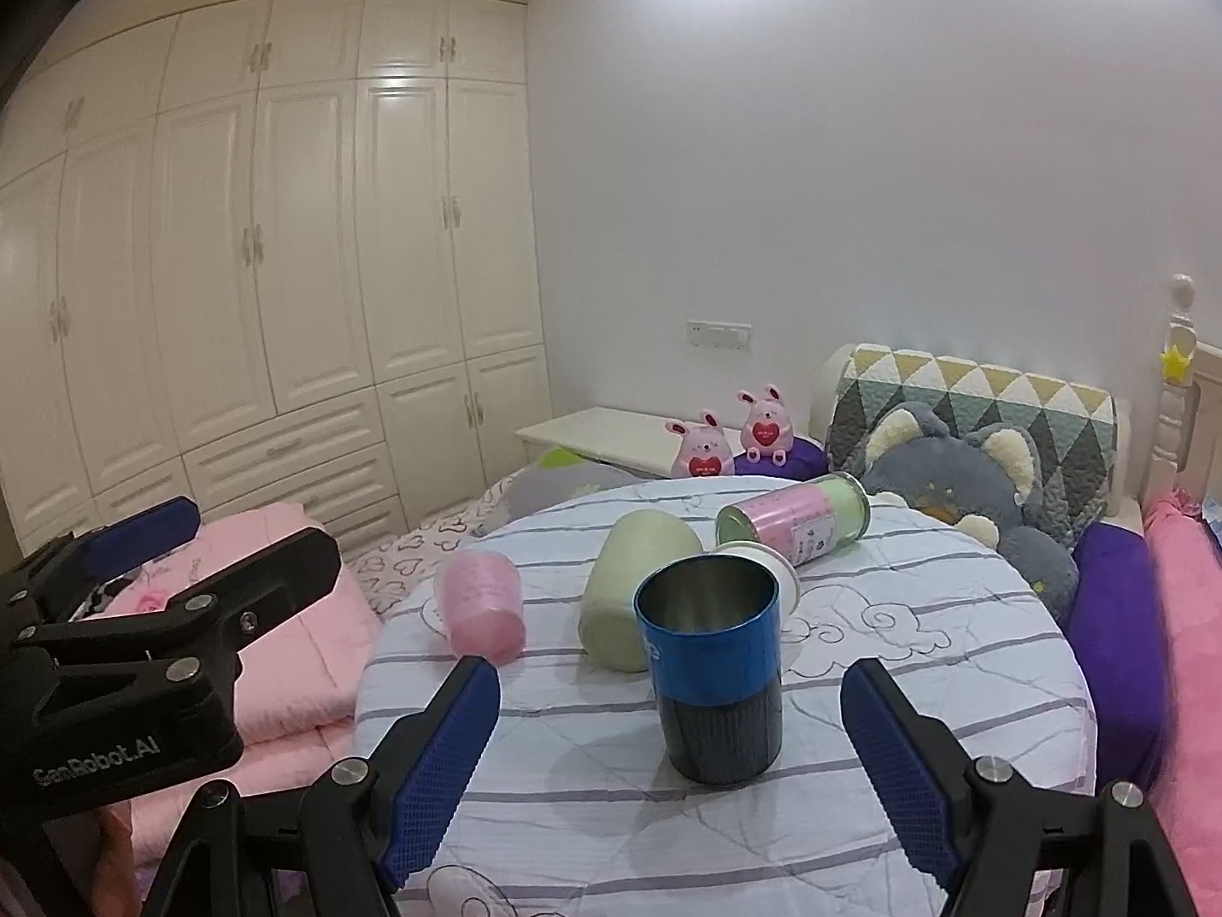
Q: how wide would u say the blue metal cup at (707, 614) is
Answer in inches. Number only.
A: 2.3
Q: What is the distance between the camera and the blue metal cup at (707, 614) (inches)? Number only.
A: 10.4
